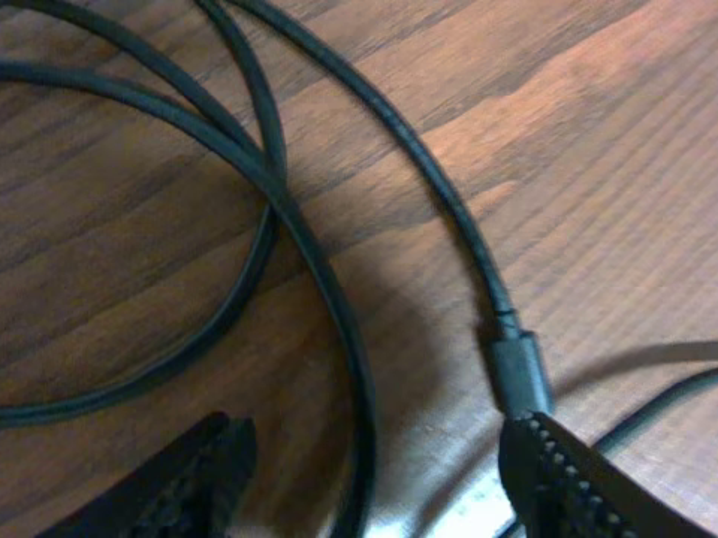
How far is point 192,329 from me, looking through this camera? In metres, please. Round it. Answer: 0.11 metres.
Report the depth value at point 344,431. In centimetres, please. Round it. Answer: 12 centimetres.
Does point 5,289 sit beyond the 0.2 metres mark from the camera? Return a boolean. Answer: False
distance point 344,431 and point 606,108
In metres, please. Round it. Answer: 0.11 metres.
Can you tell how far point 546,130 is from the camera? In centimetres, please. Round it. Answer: 13 centimetres.
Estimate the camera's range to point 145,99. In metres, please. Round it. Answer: 0.12 metres.
